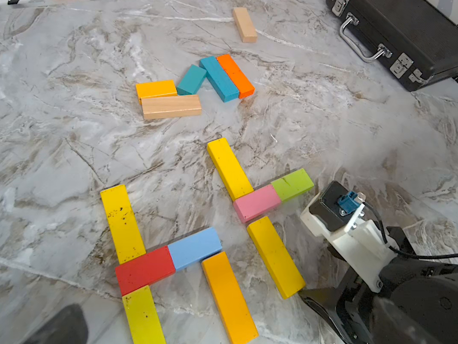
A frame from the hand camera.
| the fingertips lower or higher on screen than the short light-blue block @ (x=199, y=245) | Lower |
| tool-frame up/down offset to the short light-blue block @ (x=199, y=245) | Down by 15.8 centimetres |
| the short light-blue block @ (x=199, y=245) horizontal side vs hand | Left |
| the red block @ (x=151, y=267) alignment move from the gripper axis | Left by 8.4 centimetres, then down by 16.2 centimetres |
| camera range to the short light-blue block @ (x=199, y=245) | 34.2 centimetres |
